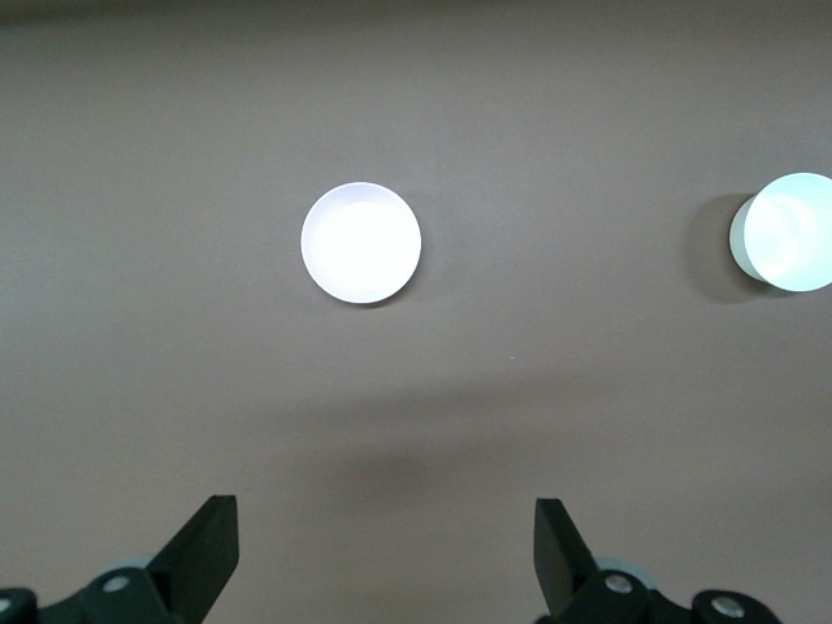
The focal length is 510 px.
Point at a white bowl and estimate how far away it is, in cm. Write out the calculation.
Location: (359, 237)
Endpoints: (318, 200), (403, 285)
Size in the image = √((403 − 318)² + (285 − 200)²) = 120 px
Actual size ≈ 12.6 cm
Depth = focal length × actual size ÷ size in the image = 510 × 12.6 ÷ 120 = 53.5 cm
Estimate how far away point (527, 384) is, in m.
0.549
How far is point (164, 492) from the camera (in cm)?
55.6
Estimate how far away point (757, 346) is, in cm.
54.9
